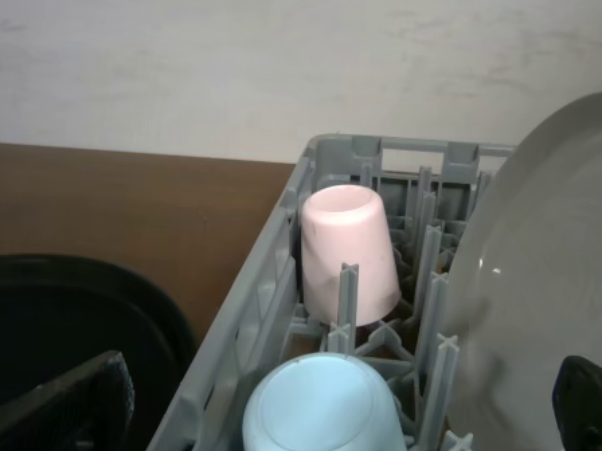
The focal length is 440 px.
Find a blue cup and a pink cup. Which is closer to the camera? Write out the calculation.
Blue cup: pixel (313, 406), depth ≈ 16.5 cm
Pink cup: pixel (350, 250), depth ≈ 29.2 cm
Compare the depths: 16.5 < 29.2
Answer: blue cup
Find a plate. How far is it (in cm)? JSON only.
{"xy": [595, 244], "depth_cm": 20.5}
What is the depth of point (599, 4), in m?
0.497
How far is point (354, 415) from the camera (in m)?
0.158
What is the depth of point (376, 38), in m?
0.544
